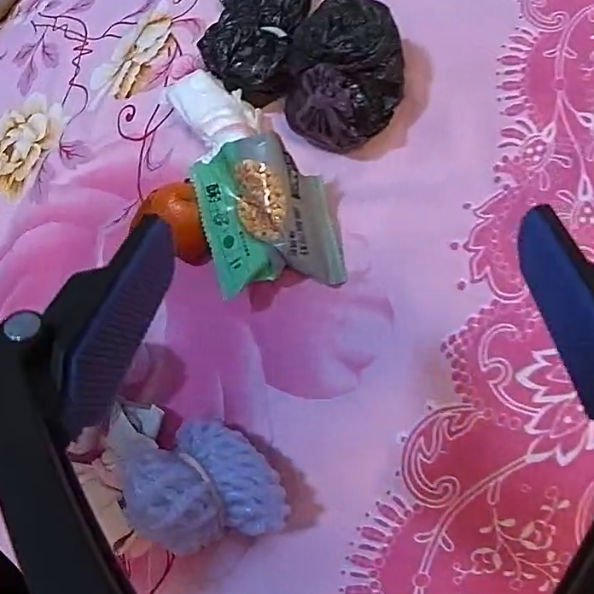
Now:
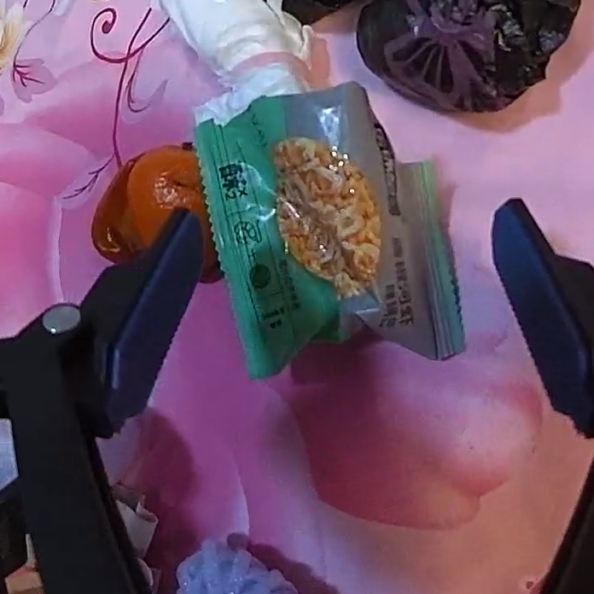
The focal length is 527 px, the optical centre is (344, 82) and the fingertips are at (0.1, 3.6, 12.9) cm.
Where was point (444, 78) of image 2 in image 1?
[326, 128]
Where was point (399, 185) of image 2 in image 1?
[300, 184]
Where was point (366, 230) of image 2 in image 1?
[277, 202]
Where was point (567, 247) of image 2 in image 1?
[407, 220]
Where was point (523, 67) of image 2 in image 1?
[370, 118]
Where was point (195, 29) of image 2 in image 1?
[188, 113]
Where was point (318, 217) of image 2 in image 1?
[255, 200]
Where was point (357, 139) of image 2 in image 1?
[273, 158]
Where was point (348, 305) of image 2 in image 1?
[274, 248]
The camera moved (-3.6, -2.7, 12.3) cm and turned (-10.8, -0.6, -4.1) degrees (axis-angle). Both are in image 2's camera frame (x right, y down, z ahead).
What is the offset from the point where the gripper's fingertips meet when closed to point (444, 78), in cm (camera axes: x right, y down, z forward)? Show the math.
Match in image 1: (326, 128)
Lens distortion: small
Without the rotation = (326, 128) rotated by (10.8, 0.6, 4.1) degrees = (332, 27)
Shift in x = 332 - 444 = -112 px
Pixels from centre = 332 - 344 = -12 px
Depth = (focal length · move right - pixels from centre · move ahead) / shift = (527 · (-3.6) - (-12) · 12.3) / (-112) = (-1897.2 - (-147.6)) / (-112) = -1749.6 / (-112) = 15.6 cm
Right of the camera = (x - centre x) · depth / focal length = (444 - 344) · 15.6 / 527 = 3.0 cm
Down from the camera = (y - centre y) · depth / focal length = (78 - 82) · 15.6 / 527 = -0.1 cm
From the fingertips = (right, down, depth) - fingertips = (3.0, -0.1, 15.6) - (0.1, 3.6, 12.9) = (2.9, -3.7, 2.7) cm
Between the fingers? no
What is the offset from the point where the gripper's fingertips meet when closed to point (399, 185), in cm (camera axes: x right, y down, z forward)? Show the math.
Match in image 1: (300, 184)
Lens distortion: small
Without the rotation = (300, 184) rotated by (10.8, 0.6, 4.1) degrees = (303, 80)
Shift in y = 80 - 185 = -105 px
Pixels from centre = 80 - 82 = -2 px
Depth = (focal length · move down - pixels from centre · move ahead) / shift = (527 · (-2.7) - (-2) · 12.3) / (-105) = (-1422.9 - (-24.6)) / (-105) = -1398.3 / (-105) = 13.3 cm
Right of the camera = (x - centre x) · depth / focal length = (399 - 344) · 13.3 / 527 = 1.4 cm
Down from the camera = (y - centre y) · depth / focal length = (185 - 82) · 13.3 / 527 = 2.6 cm
From the fingertips = (right, down, depth) - fingertips = (1.4, 2.6, 13.3) - (0.1, 3.6, 12.9) = (1.3, -1.0, 0.4) cm
Between the fingers? maybe
